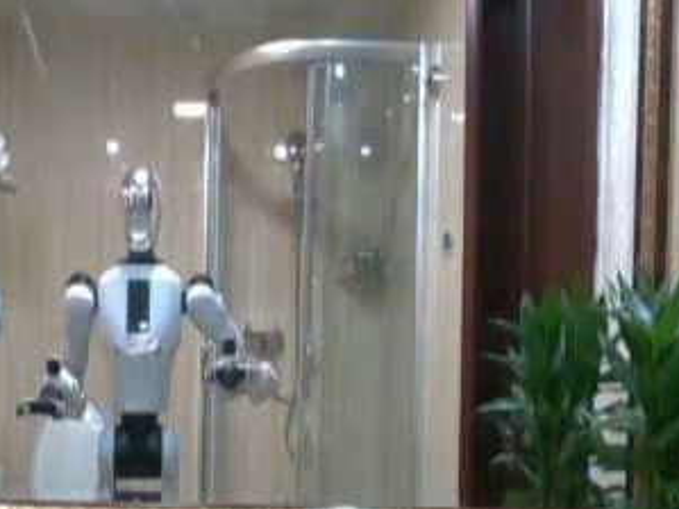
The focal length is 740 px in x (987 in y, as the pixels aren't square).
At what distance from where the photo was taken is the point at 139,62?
287.1cm

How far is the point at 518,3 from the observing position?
1919mm

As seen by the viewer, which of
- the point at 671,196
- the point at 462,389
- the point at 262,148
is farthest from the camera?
the point at 262,148

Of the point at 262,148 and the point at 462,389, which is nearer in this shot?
the point at 462,389

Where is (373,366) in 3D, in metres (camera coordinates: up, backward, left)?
(-0.325, -2.858, -0.124)

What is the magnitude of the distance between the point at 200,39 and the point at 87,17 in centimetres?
45.2

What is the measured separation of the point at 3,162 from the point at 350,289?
4.335 ft

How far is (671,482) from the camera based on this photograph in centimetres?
81.6

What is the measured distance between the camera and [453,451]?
2.038 meters

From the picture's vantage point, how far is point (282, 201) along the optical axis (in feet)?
9.528

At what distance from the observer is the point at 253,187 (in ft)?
9.504

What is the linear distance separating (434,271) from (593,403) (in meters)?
1.222

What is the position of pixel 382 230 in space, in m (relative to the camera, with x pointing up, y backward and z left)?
(0.068, -2.895, -0.155)

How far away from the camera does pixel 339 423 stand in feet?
9.286

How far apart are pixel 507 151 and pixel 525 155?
50mm

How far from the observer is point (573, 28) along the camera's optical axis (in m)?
1.655

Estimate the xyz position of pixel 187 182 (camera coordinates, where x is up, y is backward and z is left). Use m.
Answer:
(0.215, -2.874, 0.606)

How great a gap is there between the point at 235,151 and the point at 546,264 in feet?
4.933

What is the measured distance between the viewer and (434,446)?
2.171 metres

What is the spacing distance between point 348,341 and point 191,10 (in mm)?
1145

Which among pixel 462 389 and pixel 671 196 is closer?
pixel 671 196

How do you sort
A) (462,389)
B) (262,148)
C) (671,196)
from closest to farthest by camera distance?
(671,196)
(462,389)
(262,148)
